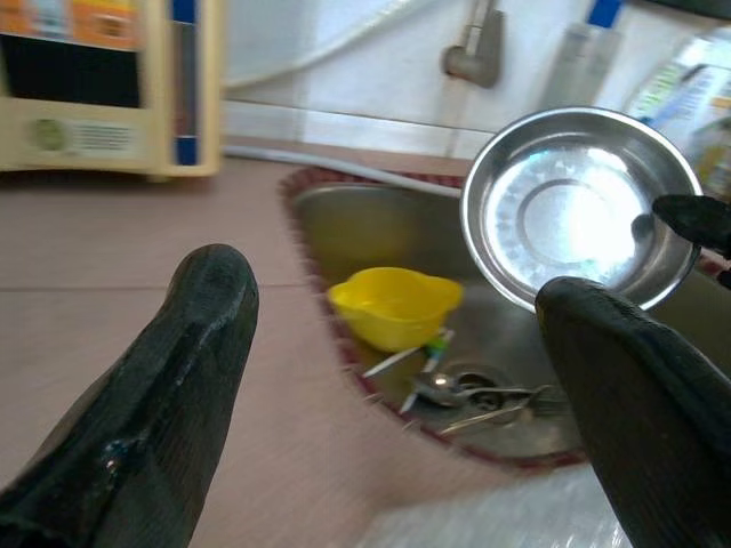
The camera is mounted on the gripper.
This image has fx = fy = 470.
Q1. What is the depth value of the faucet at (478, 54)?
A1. 18.1 in.

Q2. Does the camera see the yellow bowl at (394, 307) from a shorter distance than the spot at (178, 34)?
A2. No.

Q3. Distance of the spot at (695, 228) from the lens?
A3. 9.7 in.

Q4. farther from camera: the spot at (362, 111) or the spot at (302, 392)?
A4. The spot at (362, 111).

